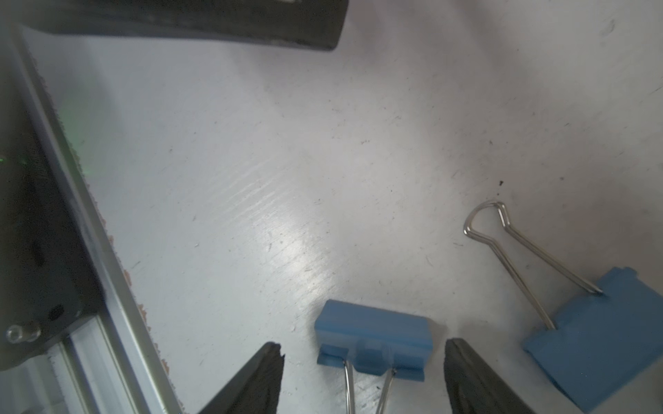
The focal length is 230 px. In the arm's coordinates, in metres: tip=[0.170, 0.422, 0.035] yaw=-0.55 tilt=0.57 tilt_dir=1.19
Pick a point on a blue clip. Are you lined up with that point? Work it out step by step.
Blue clip: at (373, 336)
Spot straight below the gripper: (358, 344)
Offset right in the image ≈ 0.006 m
Offset up in the image ≈ 0.004 m
Image right, in the arm's axes = (cos(yaw), sin(yaw)) = (cos(-0.55), sin(-0.55)) = (0.853, -0.523)
Image up, in the arm's axes = (-sin(yaw), cos(yaw)) = (0.523, 0.853)
Move = offset right × image right + offset up × image up = 0.006 × (0.853, -0.523) + 0.004 × (0.523, 0.853) = (0.007, 0.000) m
New position = tip + move = (0.170, 0.422) + (0.007, 0.000) = (0.177, 0.422) m
Length of the move = √(0.007² + 0.000²) = 0.007 m
Lined up (within 0.02 m)? 0.007 < 0.02, so yes
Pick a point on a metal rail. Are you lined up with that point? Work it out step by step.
Metal rail: at (107, 279)
Spot straight below the gripper: (358, 344)
Offset right in the image ≈ -0.144 m
Offset up in the image ≈ 0.020 m
Image right, in the arm's axes = (cos(yaw), sin(yaw)) = (cos(-0.55), sin(-0.55)) = (0.853, -0.523)
Image up, in the arm's axes = (-sin(yaw), cos(yaw)) = (0.523, 0.853)
Move = offset right × image right + offset up × image up = -0.144 × (0.853, -0.523) + 0.020 × (0.523, 0.853) = (-0.112, 0.092) m
New position = tip + move = (0.170, 0.422) + (-0.112, 0.092) = (0.058, 0.514) m
Length of the move = √((-0.112)² + 0.092²) = 0.145 m
Lined up (within 0.02 m)? 0.145 ≥ 0.02, so no
